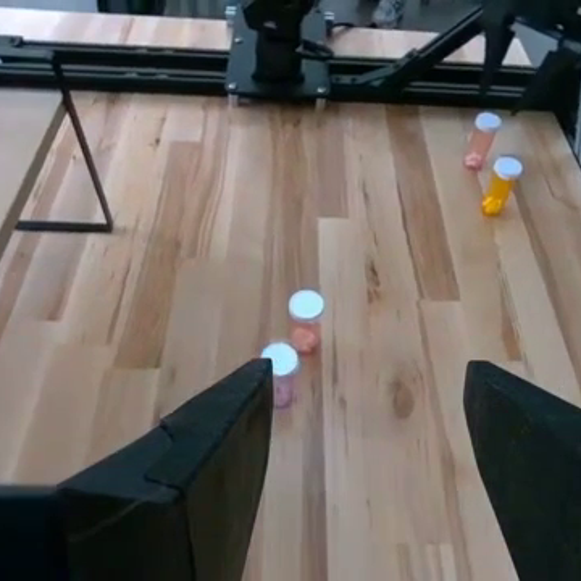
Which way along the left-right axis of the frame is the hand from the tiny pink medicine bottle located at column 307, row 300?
right
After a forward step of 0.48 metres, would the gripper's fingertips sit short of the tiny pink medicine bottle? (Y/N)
N
